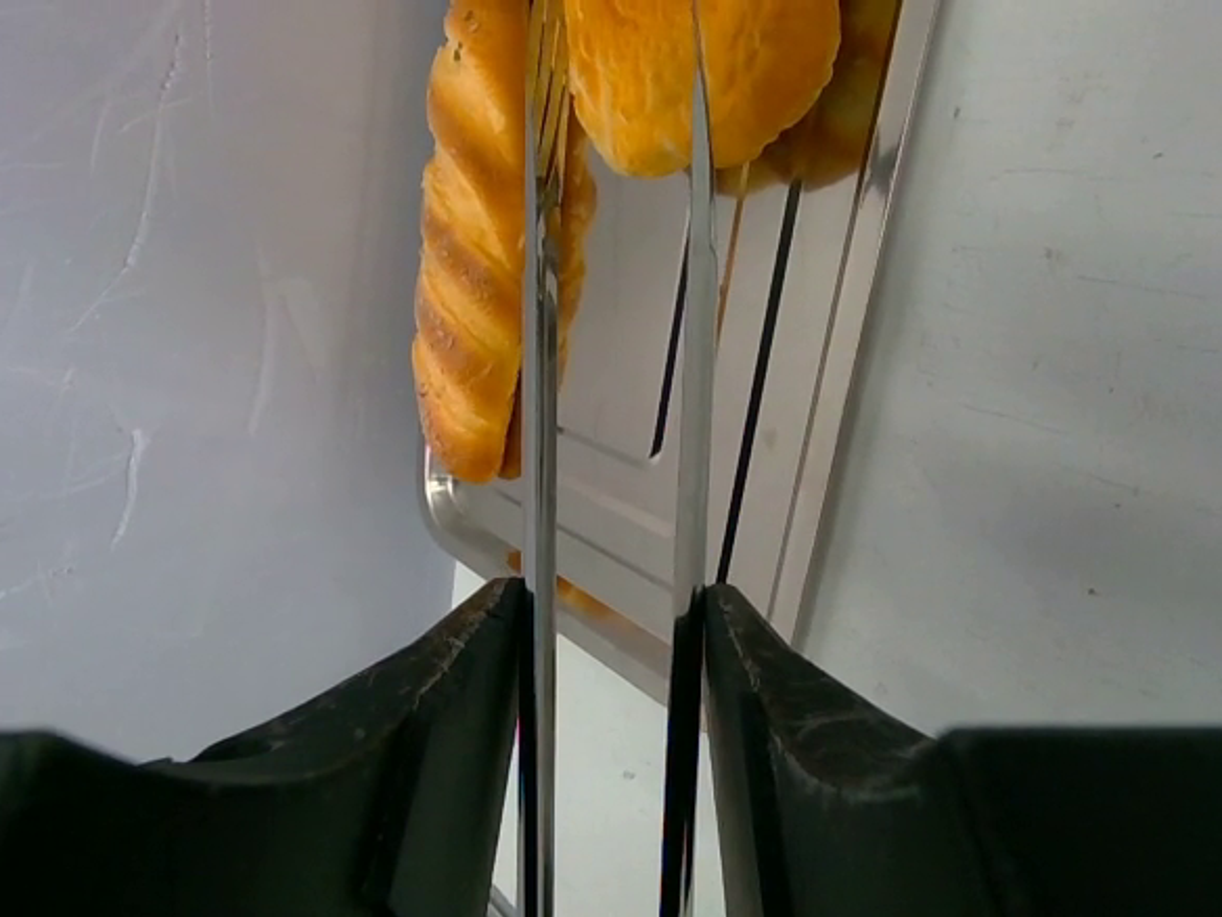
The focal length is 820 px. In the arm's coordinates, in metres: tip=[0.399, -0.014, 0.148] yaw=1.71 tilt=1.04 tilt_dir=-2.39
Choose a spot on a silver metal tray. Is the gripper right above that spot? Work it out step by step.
Silver metal tray: pixel (810, 250)
Where the gripper would land: (948, 535)
Gap right in the picture ≈ -0.047 m
Gap up in the picture ≈ 0.089 m
Picture right, in the arm's axes = (cos(yaw), sin(yaw)) = (cos(1.71), sin(1.71)) = (-0.139, 0.990)
Picture up, in the arm's axes = (-sin(yaw), cos(yaw)) = (-0.990, -0.139)
Move = gap right × picture right + gap up × picture up = -0.047 × (-0.139, 0.990) + 0.089 × (-0.990, -0.139) = (-0.082, -0.059) m
Target = tip + move = (0.399, -0.014) + (-0.082, -0.059) = (0.317, -0.073) m
Length of the move = √((-0.082)² + (-0.059)²) = 0.101 m
Lined up (within 0.02 m)? 0.101 ≥ 0.02, so no
